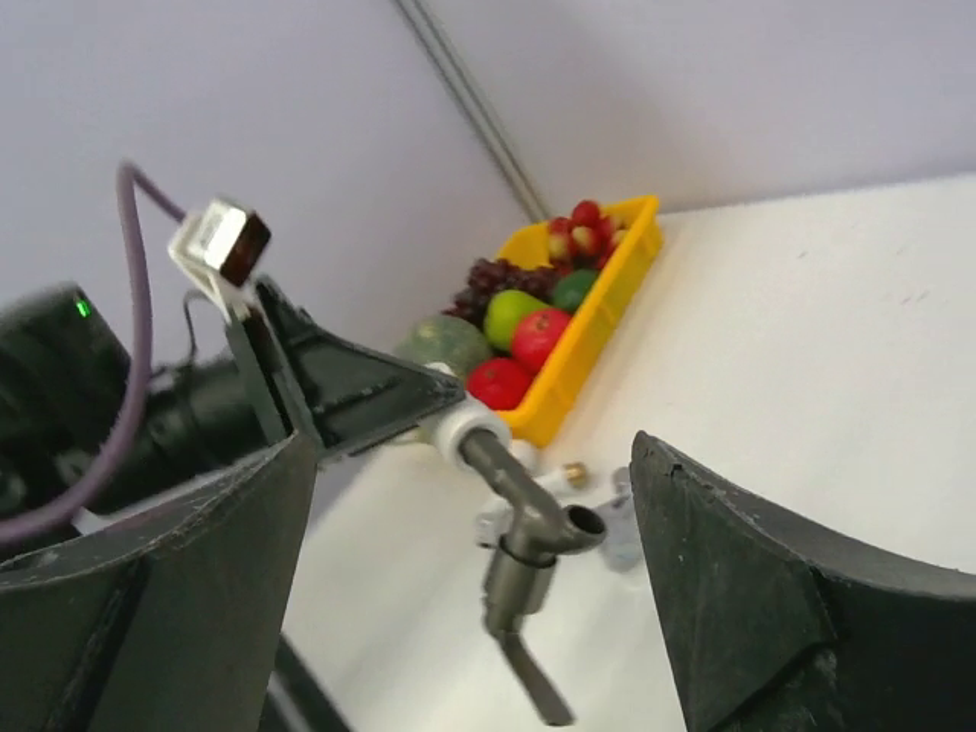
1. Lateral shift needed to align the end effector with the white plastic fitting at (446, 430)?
2 cm left
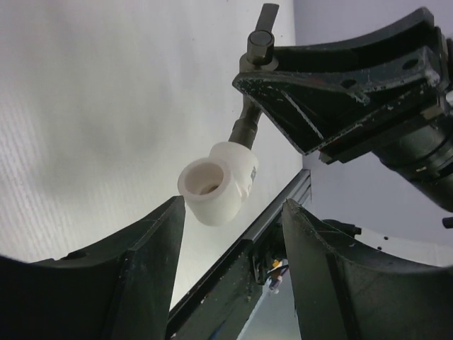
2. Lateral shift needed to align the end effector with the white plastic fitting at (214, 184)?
1 cm left
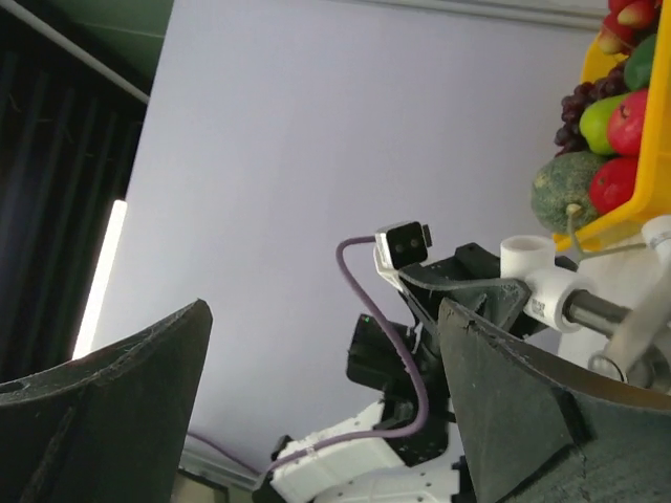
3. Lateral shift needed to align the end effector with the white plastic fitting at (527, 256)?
13 cm right
